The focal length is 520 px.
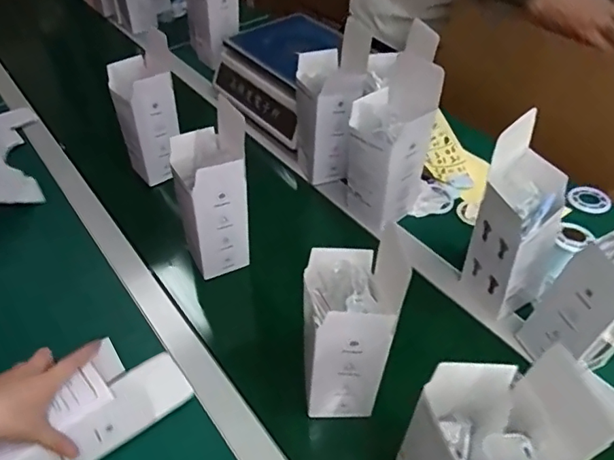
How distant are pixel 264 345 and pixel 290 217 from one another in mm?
245

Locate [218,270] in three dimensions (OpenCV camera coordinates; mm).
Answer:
(-125, 56, 723)

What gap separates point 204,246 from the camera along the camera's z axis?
68.5 centimetres

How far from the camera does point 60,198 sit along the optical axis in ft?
2.753

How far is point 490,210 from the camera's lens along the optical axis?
61.4cm

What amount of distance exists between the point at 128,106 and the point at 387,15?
64.2 centimetres

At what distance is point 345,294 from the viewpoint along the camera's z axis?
51.7 cm

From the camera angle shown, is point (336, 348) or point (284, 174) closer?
point (336, 348)

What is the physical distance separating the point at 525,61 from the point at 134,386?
818 millimetres

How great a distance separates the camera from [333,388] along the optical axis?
55.8 cm

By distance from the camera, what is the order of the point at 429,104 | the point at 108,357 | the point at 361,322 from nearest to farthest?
the point at 361,322 < the point at 108,357 < the point at 429,104

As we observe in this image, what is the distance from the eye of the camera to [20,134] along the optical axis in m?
0.964

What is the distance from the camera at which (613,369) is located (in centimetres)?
64.8

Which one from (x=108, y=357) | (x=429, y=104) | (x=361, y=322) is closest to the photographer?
(x=361, y=322)

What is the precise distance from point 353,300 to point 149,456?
0.287 metres

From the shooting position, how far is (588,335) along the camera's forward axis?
55.8 centimetres

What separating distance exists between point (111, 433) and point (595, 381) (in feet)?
1.733

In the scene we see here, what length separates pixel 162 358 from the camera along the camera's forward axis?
61.7 cm

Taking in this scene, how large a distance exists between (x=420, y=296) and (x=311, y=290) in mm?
266

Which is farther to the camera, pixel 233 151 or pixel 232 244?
pixel 232 244

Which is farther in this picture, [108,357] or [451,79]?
[451,79]

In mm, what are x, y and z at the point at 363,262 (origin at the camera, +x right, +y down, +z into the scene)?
(53, 32, 517)

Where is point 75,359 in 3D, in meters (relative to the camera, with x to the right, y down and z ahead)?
(-0.241, 0.136, 0.518)
